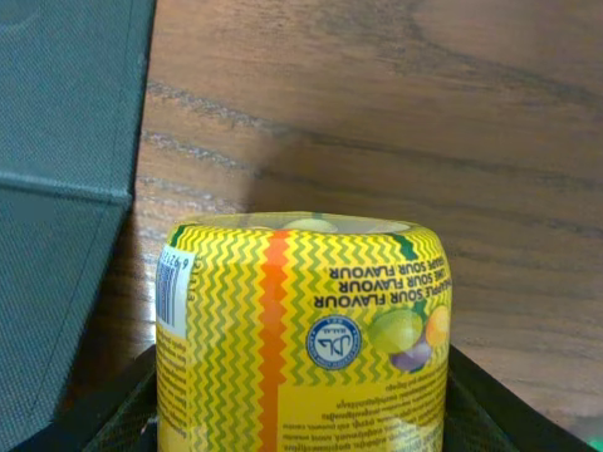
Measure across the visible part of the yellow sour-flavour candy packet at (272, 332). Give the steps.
Real size ~ 5.0 cm
Opposite edges: (156, 332), (449, 332)
Size in the image = 449 - 156 = 293 px
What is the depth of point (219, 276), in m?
0.06
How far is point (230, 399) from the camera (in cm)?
6.1
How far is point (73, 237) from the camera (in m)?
0.10
